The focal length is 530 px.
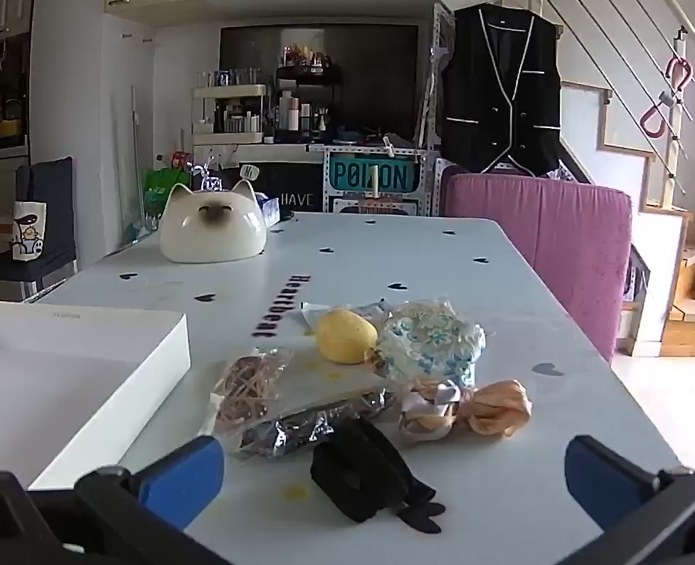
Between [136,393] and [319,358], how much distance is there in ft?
0.620

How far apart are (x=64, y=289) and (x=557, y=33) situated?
1895 millimetres

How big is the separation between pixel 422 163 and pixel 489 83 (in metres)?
0.413

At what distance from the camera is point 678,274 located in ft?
6.724

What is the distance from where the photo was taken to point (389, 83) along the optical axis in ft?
7.736

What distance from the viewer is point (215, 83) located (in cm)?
214.3

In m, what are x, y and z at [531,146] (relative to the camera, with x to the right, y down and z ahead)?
(0.695, -0.531, 1.906)

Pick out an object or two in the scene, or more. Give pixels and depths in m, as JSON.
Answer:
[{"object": "pink chair", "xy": [540, 235], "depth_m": 1.869}, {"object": "peach scrunchie", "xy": [498, 406], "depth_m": 0.358}, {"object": "blue floral pouch", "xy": [432, 346], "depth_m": 0.424}, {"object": "silvery dark packet", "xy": [309, 420], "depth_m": 0.344}, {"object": "shallow white tray", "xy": [89, 329], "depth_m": 0.464}, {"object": "yellow ball", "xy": [346, 336], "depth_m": 0.474}]

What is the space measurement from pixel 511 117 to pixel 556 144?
0.688 feet

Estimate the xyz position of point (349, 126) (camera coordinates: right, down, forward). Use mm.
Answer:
(2, -732, 2416)

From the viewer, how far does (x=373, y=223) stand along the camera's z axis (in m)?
1.085

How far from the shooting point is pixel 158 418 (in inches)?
14.98

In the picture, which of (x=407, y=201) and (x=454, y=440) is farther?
(x=407, y=201)

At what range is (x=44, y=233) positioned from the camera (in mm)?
1918

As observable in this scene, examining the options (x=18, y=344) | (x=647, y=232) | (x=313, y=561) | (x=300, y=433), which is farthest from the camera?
(x=647, y=232)

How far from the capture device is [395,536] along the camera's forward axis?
0.270 metres

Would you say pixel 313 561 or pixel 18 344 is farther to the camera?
pixel 18 344

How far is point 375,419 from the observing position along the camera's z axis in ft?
1.235
